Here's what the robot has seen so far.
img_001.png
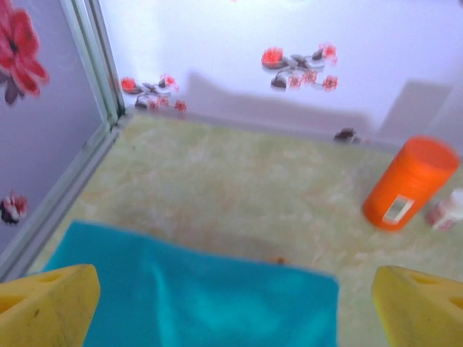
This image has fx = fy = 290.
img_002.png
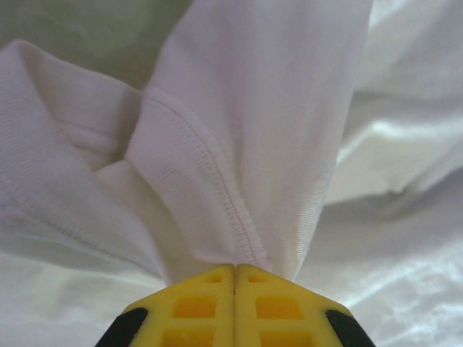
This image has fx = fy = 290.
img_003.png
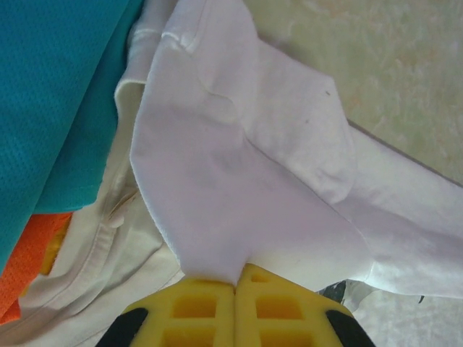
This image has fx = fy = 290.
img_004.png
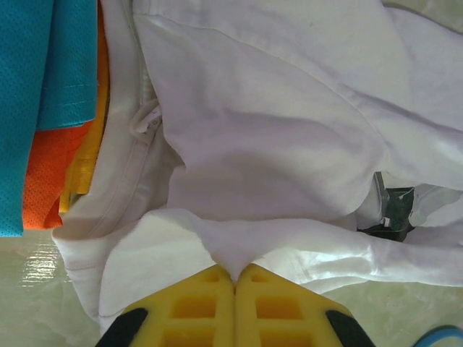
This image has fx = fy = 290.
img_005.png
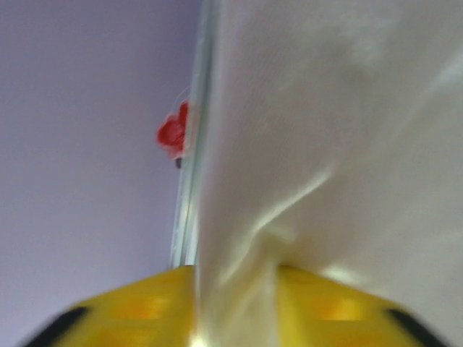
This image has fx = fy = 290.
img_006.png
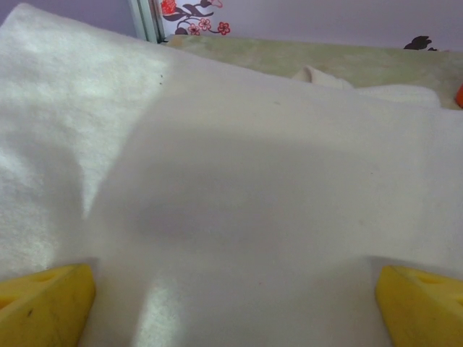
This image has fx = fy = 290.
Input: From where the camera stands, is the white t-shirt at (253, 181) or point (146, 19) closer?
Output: The nearer one is the white t-shirt at (253, 181).
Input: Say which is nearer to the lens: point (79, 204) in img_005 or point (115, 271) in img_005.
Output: Pretty sure it's point (79, 204) in img_005.
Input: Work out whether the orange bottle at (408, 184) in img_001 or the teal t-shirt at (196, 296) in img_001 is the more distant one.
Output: The orange bottle.
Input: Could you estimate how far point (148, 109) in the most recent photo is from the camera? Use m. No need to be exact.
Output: 0.13 m, roughly.
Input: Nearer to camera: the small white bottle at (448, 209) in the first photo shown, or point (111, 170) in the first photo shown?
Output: Should be the small white bottle at (448, 209) in the first photo shown.
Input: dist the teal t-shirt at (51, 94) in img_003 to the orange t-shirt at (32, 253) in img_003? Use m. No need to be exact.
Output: ~0.07 m
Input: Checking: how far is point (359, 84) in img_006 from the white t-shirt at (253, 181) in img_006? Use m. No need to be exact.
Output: Close to 0.26 m.
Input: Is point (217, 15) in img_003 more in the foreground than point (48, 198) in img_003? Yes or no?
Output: no
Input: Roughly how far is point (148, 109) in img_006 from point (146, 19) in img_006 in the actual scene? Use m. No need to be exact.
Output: I'd say 0.39 m.
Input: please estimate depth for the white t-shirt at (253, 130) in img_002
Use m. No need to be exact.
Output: Estimated at 0.11 m.
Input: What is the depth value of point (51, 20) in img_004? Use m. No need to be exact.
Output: Roughly 0.11 m.
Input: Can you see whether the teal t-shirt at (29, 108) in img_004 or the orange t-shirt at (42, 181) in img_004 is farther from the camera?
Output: Probably the orange t-shirt.
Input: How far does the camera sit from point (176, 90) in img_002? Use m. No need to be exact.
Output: Depth: 0.11 m.
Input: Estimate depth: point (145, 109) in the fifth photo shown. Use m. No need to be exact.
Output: 0.27 m from the camera.
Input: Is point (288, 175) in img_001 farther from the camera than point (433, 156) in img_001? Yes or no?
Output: yes
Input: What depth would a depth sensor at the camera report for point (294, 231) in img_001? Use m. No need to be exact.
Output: 0.33 m or so.
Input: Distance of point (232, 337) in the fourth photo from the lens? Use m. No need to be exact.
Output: It's about 0.06 m away.
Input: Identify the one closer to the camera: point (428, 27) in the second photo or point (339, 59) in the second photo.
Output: Closer: point (339, 59) in the second photo
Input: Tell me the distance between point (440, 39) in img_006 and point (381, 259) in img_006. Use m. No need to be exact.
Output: It comes to 0.42 m.
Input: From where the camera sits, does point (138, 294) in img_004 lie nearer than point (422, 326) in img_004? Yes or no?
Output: yes
